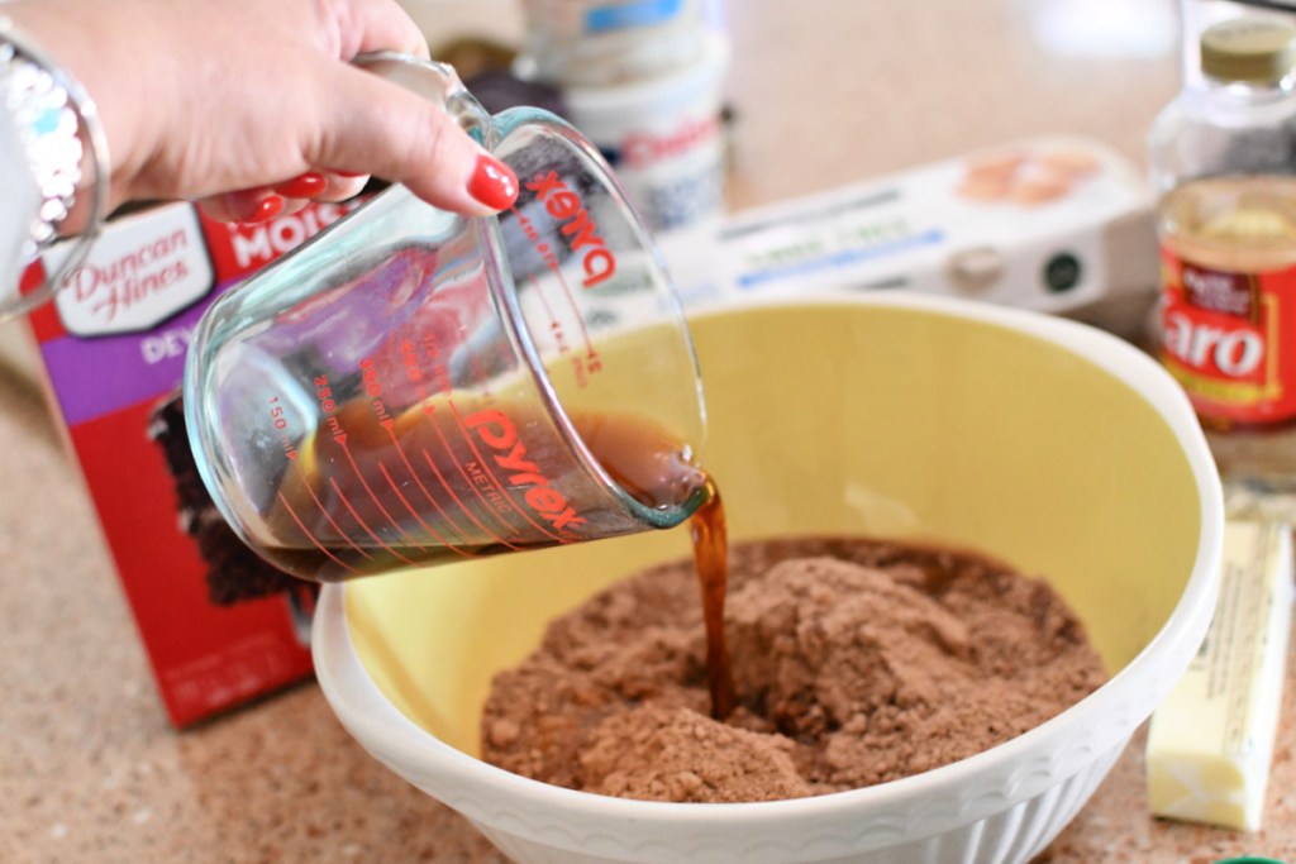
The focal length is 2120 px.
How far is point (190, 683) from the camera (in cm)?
80.4
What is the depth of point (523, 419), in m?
0.622
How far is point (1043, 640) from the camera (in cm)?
74.7
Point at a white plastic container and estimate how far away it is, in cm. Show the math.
Position in the image: (662, 139)
Opposite edges: (649, 79), (667, 256)
Apparent size = sqrt((667 - 649)^2 + (256 - 79)^2) = 178 px
Physical size: about 8.4 cm
Distance = focal length * physical size / apparent size = 2120 * 8.4 / 178 = 100.0 cm
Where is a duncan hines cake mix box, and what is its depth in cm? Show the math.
Position in the image: (149, 452)
Opposite edges: (129, 215), (211, 712)
Apparent size = sqrt((211 - 129)^2 + (712 - 215)^2) = 504 px
Physical size: about 18.3 cm
Distance = focal length * physical size / apparent size = 2120 * 18.3 / 504 = 77.0 cm
